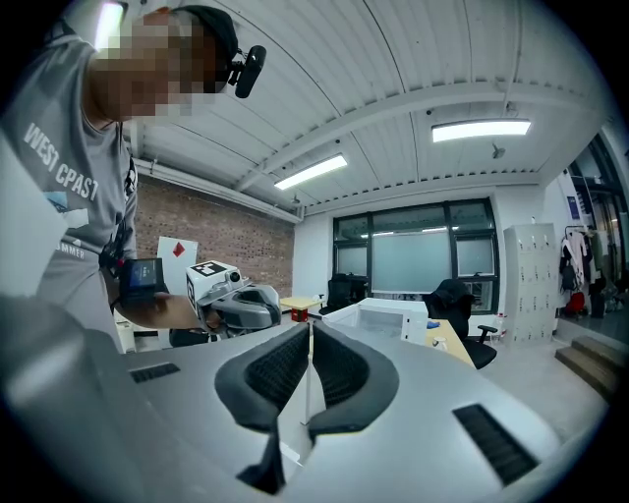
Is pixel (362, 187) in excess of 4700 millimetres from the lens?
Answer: No.
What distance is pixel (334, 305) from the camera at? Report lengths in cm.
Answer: 309.5 centimetres.
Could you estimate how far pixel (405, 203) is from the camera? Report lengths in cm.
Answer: 282.7 centimetres.
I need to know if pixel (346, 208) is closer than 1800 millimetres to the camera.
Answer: No.
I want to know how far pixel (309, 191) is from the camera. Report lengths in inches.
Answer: 126.6 inches.
